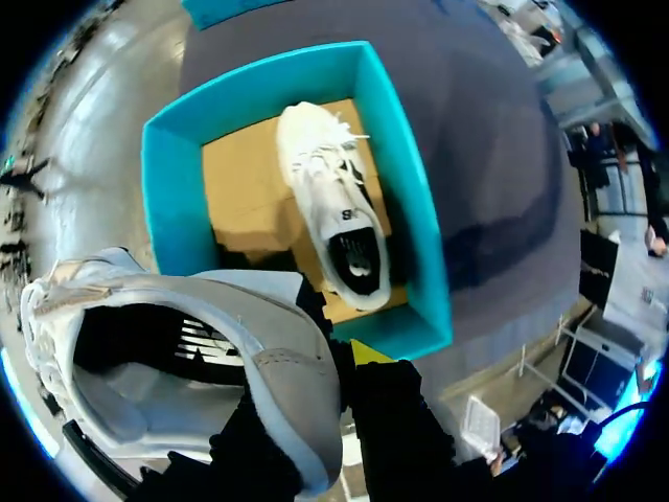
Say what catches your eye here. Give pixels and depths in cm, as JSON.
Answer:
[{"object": "box", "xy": [172, 208], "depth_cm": 22.8}]

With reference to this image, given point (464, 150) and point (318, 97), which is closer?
point (318, 97)

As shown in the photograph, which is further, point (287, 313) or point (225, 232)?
point (225, 232)

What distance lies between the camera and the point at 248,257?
328 millimetres

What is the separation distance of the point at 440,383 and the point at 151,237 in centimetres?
56.1

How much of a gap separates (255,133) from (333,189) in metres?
0.196

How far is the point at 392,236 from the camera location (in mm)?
330

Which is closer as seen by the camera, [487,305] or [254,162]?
[254,162]

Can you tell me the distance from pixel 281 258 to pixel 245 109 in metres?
0.236

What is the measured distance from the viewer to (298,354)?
71 mm

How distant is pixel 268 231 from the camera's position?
1.063ft

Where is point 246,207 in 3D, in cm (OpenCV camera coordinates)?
(-13.4, -7.5, 31.8)

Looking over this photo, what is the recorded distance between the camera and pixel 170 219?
0.732 ft

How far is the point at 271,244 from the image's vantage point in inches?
12.85

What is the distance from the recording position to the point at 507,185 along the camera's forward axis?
1.058 feet

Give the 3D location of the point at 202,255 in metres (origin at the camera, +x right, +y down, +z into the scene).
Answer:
(-0.190, -0.001, 0.282)

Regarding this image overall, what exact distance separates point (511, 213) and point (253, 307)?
473mm

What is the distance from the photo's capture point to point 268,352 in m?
0.066
